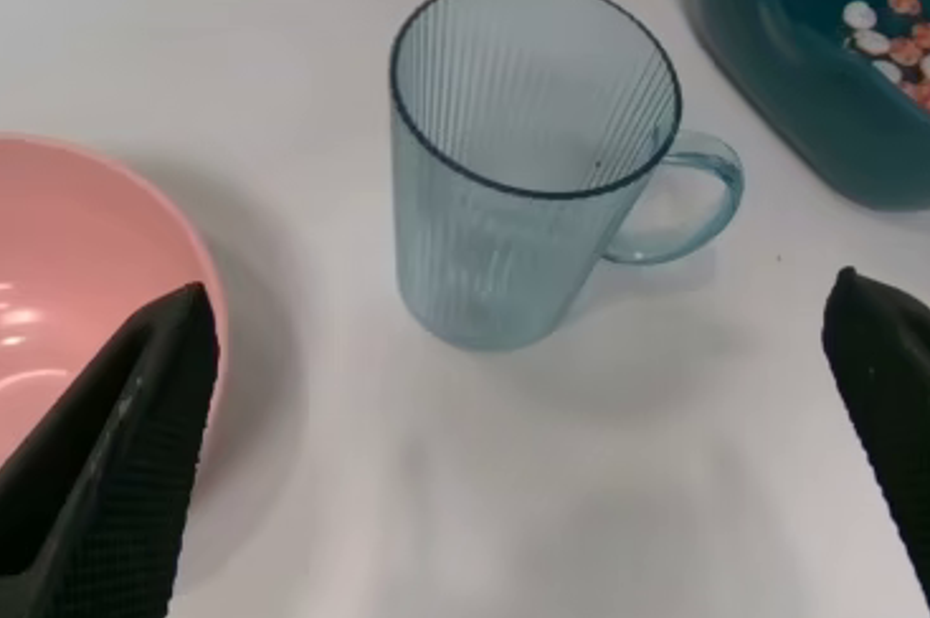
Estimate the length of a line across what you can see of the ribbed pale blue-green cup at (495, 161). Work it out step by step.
True span: about 9.6 cm
Endpoints: (395, 220), (668, 63)
Span in pixels = sqrt((668 - 395)^2 + (220 - 63)^2) = 315 px
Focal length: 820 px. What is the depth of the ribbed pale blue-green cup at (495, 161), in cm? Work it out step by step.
Distance = focal length * true span / span in pixels = 820 * 9.6 / 315 = 25.0 cm
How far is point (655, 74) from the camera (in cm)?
24.6
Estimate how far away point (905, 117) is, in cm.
30.0
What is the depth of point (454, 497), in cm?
28.8
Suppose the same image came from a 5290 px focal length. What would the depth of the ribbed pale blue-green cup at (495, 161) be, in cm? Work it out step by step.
Distance = focal length * true span / span in pixels = 5290 * 9.6 / 315 = 161.2 cm
